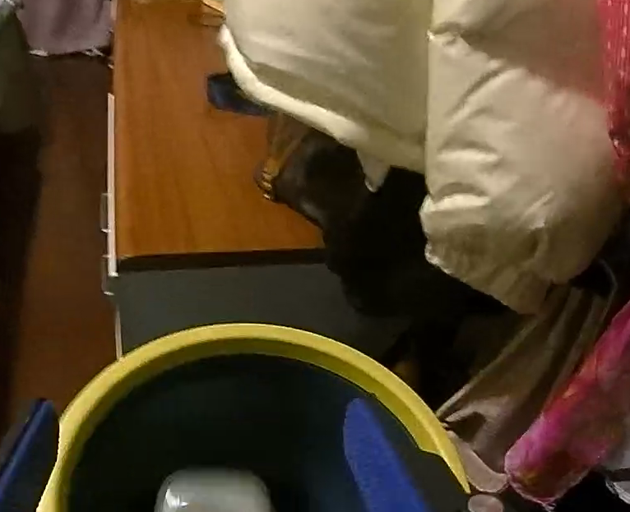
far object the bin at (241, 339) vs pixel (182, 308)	Pixel (182, 308)
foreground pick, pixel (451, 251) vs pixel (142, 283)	Pixel (451, 251)
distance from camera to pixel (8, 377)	102.1 cm
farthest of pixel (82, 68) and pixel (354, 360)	Pixel (82, 68)
